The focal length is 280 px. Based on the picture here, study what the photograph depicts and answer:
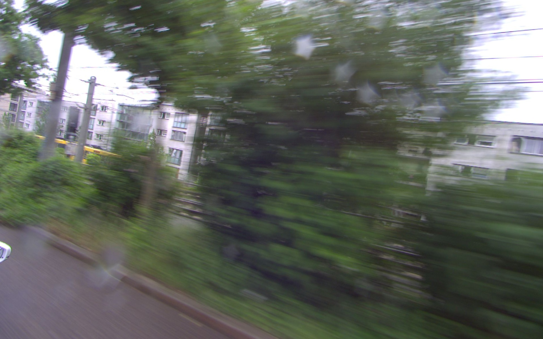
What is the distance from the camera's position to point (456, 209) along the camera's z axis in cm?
303

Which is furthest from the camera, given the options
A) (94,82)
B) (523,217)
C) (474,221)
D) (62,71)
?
(94,82)

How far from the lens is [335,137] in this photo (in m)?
2.59

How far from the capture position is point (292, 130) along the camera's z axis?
283cm

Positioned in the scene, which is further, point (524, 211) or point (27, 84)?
point (27, 84)

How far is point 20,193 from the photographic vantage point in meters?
6.07

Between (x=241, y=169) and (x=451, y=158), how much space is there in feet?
8.75

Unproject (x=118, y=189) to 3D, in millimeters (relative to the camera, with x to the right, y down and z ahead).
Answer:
(-2889, 215, 5209)

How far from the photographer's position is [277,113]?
2.72 metres

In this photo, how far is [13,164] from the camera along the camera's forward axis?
800 centimetres

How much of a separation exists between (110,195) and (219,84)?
11.0 ft

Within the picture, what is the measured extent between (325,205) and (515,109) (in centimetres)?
154

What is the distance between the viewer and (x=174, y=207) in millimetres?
5500

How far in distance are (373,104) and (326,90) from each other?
17.4 inches

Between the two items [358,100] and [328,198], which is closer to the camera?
[358,100]

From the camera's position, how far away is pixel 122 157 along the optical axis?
17.6 ft

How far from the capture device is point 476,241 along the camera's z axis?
221cm

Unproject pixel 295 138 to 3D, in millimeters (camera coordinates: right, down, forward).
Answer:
(222, -365, 2755)

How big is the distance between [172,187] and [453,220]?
4.87 meters

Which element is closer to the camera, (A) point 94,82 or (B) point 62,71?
(B) point 62,71

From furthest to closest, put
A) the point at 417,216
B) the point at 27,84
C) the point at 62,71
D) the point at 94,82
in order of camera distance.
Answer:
1. the point at 94,82
2. the point at 27,84
3. the point at 62,71
4. the point at 417,216

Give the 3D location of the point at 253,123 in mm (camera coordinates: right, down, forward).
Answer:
(-204, -563, 3028)

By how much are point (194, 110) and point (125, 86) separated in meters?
2.59
